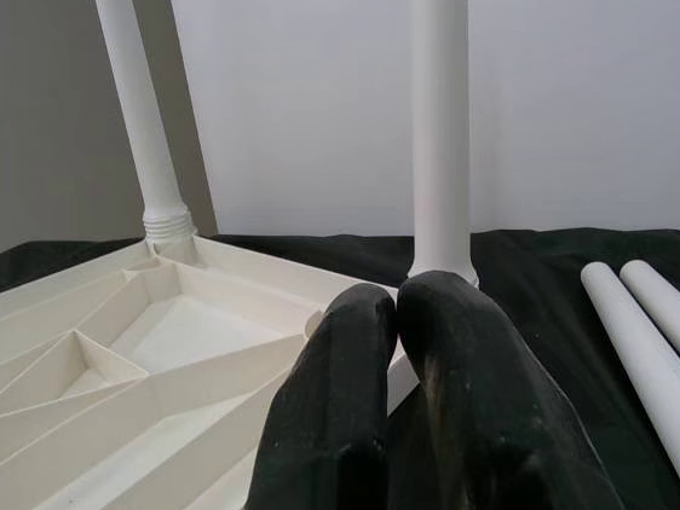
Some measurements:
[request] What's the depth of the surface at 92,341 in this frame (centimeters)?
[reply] 32.6 cm
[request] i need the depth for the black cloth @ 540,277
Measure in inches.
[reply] 15.4 in
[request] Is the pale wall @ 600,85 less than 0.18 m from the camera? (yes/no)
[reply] no
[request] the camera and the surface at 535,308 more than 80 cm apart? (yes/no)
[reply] no
